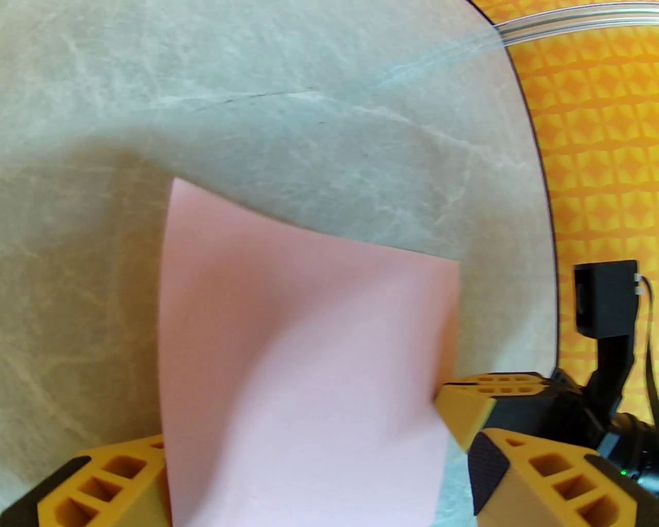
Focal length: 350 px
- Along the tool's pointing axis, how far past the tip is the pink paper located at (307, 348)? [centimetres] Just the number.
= 3.9
